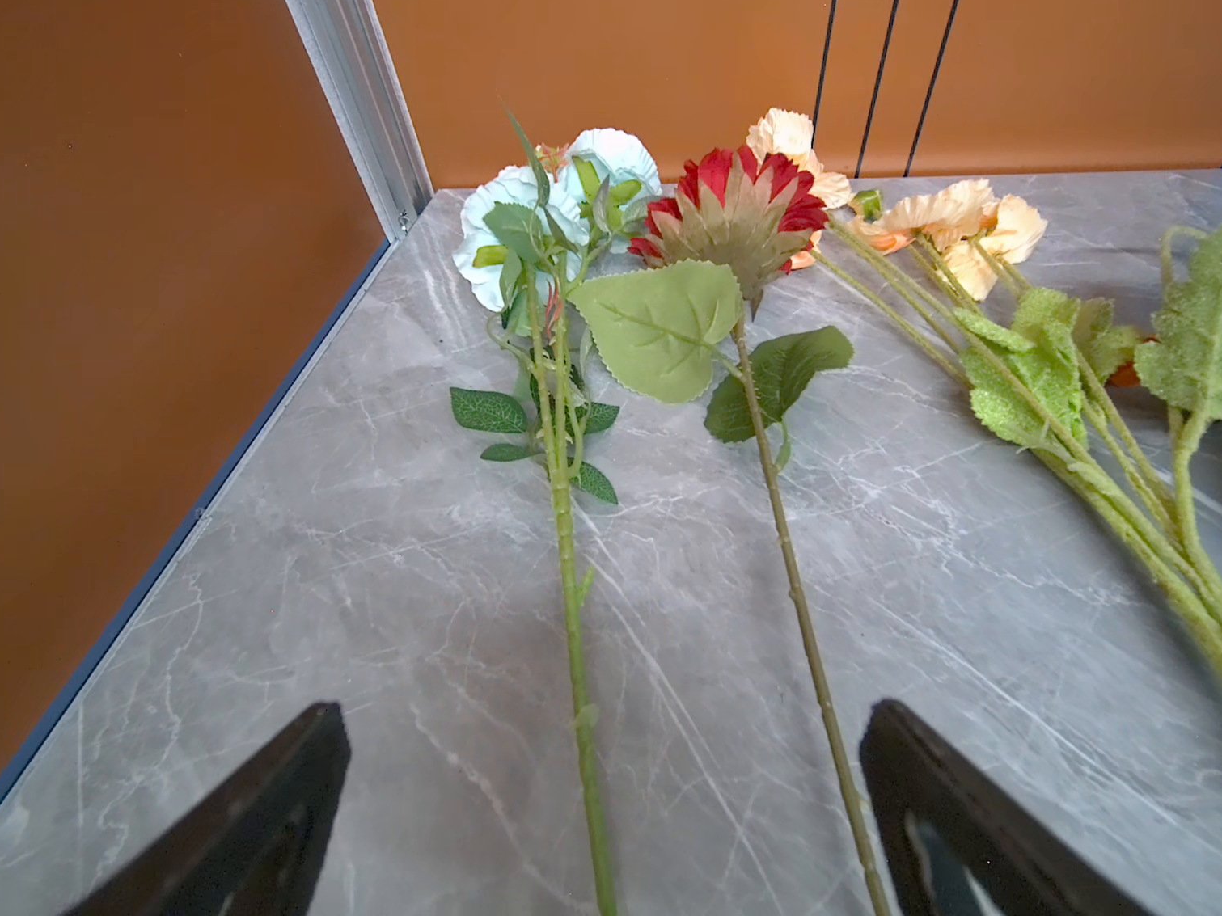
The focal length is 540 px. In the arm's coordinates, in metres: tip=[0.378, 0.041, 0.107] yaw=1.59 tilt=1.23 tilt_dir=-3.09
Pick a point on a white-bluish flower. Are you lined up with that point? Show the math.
White-bluish flower: pixel (501, 223)
Going straight down, the gripper lands at: (638, 832)
Gap right in the image ≈ -0.060 m
Gap up in the image ≈ 0.246 m
Image right, in the arm's axes = (cos(yaw), sin(yaw)) = (cos(1.59), sin(1.59)) = (-0.019, 1.000)
Image up, in the arm's axes = (-sin(yaw), cos(yaw)) = (-1.000, -0.019)
Move = gap right * image right + gap up * image up = -0.060 * (-0.019, 1.000) + 0.246 * (-1.000, -0.019) = (-0.245, -0.065) m
Goal = tip + move = (0.378, 0.041) + (-0.245, -0.065) = (0.133, -0.024) m
Distance to move = sqrt((-0.245)^2 + (-0.065)^2) = 0.253 m
Lined up (within 0.02 m)? 0.253 >= 0.02, so no
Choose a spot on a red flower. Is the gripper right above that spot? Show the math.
Red flower: pixel (739, 207)
Going straight down, the gripper lands at: (638, 832)
Gap right in the image ≈ 0.061 m
Gap up in the image ≈ 0.219 m
Image right, in the arm's axes = (cos(yaw), sin(yaw)) = (cos(1.59), sin(1.59)) = (-0.019, 1.000)
Image up, in the arm's axes = (-sin(yaw), cos(yaw)) = (-1.000, -0.019)
Move = gap right * image right + gap up * image up = 0.061 * (-0.019, 1.000) + 0.219 * (-1.000, -0.019) = (-0.220, 0.057) m
Goal = tip + move = (0.378, 0.041) + (-0.220, 0.057) = (0.158, 0.098) m
Distance to move = sqrt((-0.220)^2 + 0.057^2) = 0.227 m
Lined up (within 0.02 m)? 0.227 >= 0.02, so no
